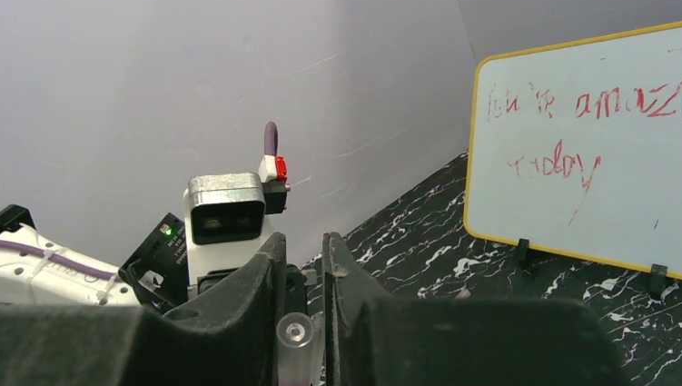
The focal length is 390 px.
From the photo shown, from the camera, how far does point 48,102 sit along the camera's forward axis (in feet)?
1.912

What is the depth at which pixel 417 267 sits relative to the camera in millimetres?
661

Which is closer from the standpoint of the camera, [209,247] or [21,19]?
[209,247]

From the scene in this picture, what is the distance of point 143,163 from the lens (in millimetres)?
661

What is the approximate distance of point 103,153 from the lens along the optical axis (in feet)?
2.078

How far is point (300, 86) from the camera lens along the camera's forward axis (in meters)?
0.732

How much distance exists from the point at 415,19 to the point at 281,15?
10.75 inches

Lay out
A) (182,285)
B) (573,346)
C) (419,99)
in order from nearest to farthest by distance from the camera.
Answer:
(573,346) < (182,285) < (419,99)

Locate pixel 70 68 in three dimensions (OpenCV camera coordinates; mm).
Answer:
(-415, -191, 581)

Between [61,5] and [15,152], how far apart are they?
0.764 feet

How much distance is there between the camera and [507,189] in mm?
586

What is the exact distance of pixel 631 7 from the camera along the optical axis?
0.554 m

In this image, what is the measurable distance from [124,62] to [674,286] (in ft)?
2.635

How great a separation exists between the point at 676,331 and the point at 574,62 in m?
0.331

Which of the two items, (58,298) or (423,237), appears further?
(423,237)

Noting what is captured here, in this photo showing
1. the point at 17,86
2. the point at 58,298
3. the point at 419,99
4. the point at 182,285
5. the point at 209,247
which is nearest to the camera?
the point at 209,247

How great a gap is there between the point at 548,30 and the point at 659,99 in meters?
0.287

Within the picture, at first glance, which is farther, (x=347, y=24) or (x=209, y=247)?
(x=347, y=24)

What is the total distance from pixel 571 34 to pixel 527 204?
30.8 centimetres

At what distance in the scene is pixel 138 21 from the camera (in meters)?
0.598

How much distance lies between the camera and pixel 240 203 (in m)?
0.217

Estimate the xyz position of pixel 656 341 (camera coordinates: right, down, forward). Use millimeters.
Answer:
(333, 156, 425)

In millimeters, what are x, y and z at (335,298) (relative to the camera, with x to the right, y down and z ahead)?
(-1, 22, 84)
